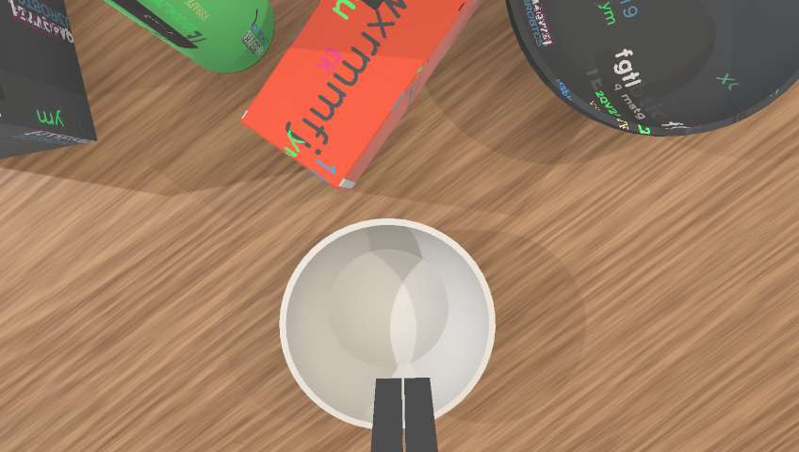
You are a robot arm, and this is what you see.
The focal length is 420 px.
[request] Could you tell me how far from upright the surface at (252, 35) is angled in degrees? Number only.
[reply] 0
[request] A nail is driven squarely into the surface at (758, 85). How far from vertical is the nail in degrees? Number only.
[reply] 64
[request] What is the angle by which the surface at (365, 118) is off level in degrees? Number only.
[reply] 0
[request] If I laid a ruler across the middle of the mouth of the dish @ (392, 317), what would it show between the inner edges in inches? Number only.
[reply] 4.0
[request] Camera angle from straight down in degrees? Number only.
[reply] 4
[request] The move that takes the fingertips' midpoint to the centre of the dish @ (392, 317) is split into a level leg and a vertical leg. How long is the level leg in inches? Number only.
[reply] 0.4
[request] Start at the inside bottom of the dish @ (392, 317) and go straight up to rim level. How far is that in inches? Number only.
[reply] 1.3
